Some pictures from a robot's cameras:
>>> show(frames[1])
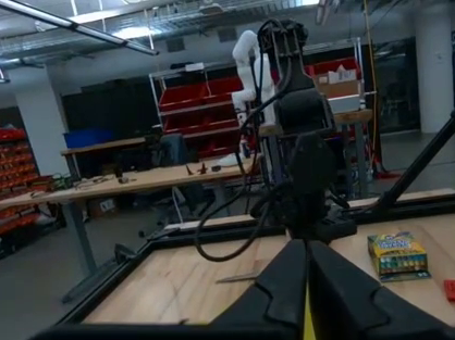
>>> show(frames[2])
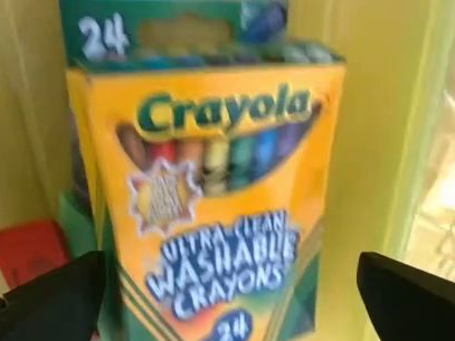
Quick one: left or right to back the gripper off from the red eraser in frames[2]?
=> right
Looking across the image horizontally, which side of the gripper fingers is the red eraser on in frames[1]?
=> right
